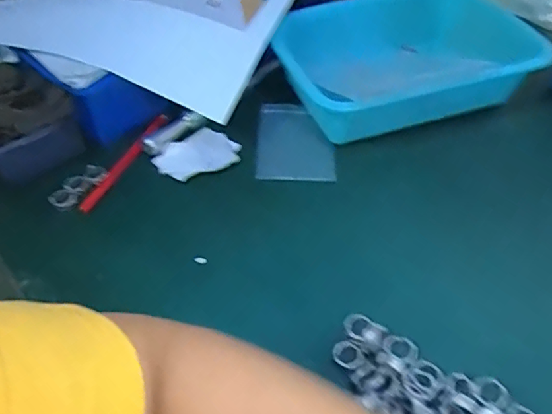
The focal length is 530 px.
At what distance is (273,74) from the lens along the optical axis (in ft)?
2.08

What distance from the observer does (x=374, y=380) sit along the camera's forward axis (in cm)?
38.4

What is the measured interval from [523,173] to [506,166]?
0.02 meters

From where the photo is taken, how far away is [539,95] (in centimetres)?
60.1

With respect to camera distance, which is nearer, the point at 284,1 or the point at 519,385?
the point at 519,385

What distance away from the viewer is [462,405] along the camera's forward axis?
36.5 centimetres

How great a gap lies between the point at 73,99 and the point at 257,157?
0.20 m

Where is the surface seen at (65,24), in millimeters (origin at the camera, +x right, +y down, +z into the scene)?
(-352, -305, 856)

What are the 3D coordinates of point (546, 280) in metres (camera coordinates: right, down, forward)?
(0.257, 0.070, 0.526)

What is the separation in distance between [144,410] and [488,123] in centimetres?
48.9

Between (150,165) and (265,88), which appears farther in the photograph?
(265,88)

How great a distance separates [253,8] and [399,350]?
0.38 metres

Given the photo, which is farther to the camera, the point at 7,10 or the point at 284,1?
the point at 7,10

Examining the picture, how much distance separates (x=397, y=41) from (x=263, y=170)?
0.810 feet

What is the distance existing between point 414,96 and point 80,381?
16.44 inches

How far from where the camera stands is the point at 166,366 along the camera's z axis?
235mm

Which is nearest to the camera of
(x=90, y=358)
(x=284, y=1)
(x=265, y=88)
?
(x=90, y=358)

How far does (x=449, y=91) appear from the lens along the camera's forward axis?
0.53 metres

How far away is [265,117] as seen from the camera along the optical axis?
1.968 feet

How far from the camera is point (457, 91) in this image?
0.53 m

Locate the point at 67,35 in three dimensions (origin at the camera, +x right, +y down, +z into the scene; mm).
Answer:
(-362, -297, 890)

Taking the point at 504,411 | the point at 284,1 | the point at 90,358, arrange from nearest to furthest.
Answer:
the point at 90,358 → the point at 504,411 → the point at 284,1

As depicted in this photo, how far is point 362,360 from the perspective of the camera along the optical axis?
39.7 cm
